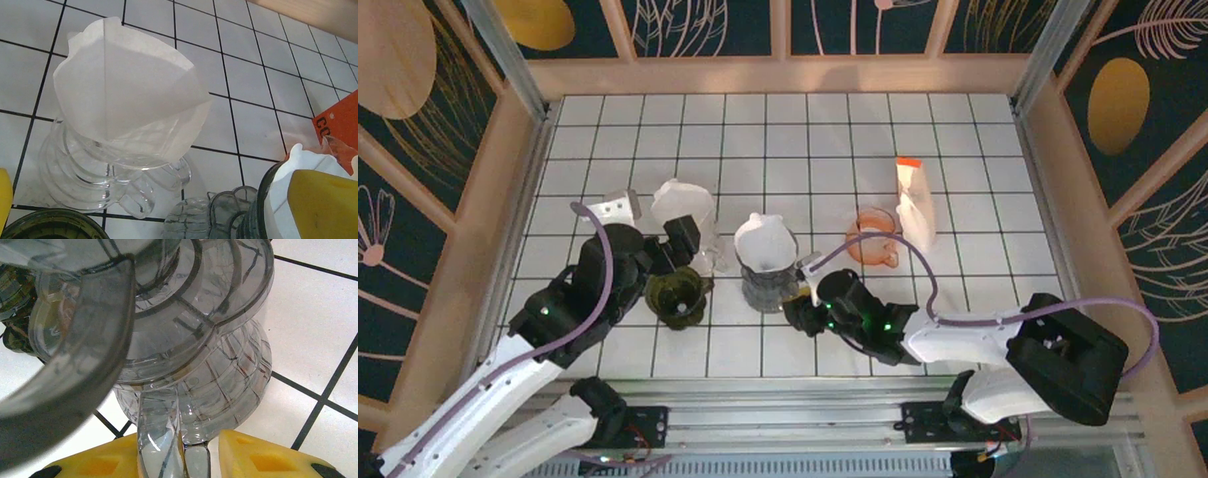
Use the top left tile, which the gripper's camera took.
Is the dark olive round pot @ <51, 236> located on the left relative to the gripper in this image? Yes.
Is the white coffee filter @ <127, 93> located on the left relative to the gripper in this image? Yes.
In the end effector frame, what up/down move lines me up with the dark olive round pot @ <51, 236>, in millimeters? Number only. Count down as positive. 143
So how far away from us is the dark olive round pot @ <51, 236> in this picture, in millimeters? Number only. 228
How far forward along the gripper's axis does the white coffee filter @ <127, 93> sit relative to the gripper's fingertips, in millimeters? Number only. 133
